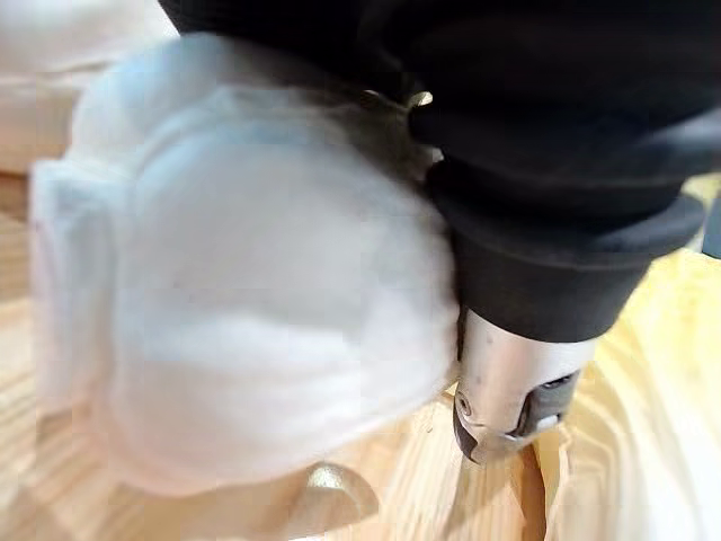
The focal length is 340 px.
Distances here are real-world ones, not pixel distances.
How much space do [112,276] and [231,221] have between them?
0.091ft

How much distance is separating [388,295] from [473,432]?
3.9cm

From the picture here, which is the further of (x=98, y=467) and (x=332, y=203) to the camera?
(x=98, y=467)

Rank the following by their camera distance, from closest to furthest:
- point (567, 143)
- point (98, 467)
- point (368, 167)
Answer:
point (567, 143) → point (368, 167) → point (98, 467)

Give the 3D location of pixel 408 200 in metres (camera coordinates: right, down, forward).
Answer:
(0.008, -0.016, 0.067)

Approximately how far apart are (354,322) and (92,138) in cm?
6.7

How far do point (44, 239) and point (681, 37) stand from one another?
11.2 centimetres

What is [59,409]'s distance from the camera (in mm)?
80

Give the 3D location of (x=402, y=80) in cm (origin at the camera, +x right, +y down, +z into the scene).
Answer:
(0.6, -4.0, 6.8)

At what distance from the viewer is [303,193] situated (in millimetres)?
70

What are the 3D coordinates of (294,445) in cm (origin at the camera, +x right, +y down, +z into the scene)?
(-1.7, 3.7, 7.6)

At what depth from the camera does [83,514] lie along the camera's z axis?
0.09m

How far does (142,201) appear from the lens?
0.213 ft

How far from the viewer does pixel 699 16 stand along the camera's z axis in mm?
34

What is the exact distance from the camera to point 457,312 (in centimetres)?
7.0

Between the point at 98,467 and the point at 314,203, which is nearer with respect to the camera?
the point at 314,203

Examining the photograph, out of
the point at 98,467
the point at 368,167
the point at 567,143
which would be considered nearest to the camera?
the point at 567,143

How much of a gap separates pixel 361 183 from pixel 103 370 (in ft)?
0.22

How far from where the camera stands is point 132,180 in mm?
65

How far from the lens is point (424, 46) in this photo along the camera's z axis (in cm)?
5.7

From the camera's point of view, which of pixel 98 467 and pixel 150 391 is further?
pixel 98 467

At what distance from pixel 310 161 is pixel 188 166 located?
0.02 meters

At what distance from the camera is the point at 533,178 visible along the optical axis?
5.3 centimetres
